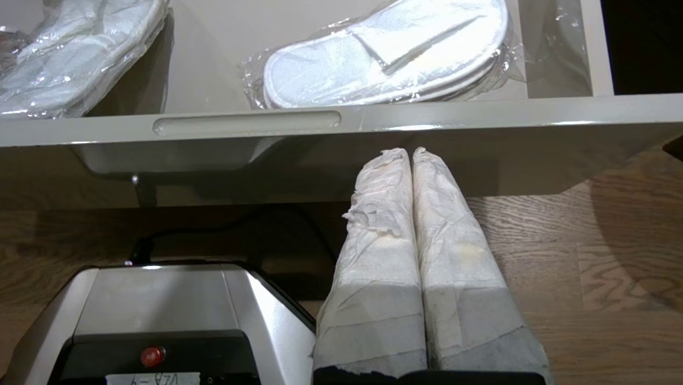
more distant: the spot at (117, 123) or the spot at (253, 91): the spot at (253, 91)
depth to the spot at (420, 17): 44.4 cm
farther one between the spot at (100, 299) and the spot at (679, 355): the spot at (679, 355)
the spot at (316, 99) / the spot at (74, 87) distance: 20.7 cm
